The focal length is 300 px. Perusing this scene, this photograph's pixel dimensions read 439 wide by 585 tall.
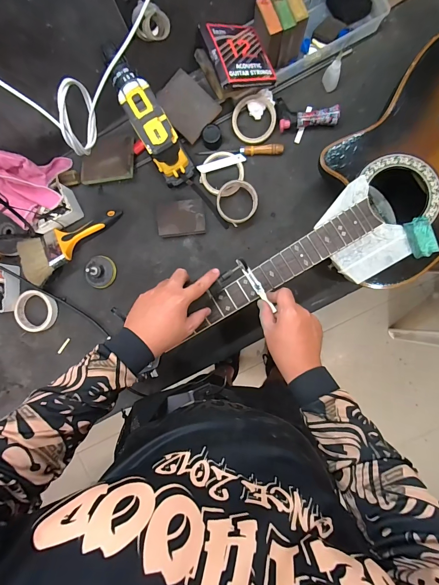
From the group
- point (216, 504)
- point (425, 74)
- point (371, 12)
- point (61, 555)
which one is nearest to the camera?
point (61, 555)

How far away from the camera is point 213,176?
0.657 m

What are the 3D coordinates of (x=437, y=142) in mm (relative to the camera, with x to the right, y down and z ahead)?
(378, -261, 519)

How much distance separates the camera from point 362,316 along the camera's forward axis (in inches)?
53.68

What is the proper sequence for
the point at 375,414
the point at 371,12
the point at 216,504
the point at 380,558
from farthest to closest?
1. the point at 375,414
2. the point at 371,12
3. the point at 380,558
4. the point at 216,504

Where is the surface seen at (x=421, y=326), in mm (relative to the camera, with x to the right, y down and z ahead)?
(910, 153, 1349)

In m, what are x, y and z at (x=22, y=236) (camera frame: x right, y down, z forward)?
(-0.453, -0.129, 0.686)

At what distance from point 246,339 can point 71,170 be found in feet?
1.823

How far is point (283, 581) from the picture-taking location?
8.21 inches

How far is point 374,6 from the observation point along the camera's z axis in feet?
2.016

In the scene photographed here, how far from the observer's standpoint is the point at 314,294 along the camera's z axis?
0.650 m

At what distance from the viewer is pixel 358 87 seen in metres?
0.637

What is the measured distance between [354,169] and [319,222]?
111mm

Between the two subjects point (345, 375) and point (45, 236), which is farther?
point (345, 375)

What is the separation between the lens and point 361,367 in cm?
137.3

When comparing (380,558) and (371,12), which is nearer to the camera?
(380,558)

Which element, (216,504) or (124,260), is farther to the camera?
(124,260)

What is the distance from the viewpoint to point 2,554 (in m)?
0.198

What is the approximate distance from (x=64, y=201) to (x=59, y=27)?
0.291m

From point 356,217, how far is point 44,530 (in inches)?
22.61

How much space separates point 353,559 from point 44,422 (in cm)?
34.6

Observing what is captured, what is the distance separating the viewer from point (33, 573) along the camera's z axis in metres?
0.184

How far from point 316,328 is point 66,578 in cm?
40.1
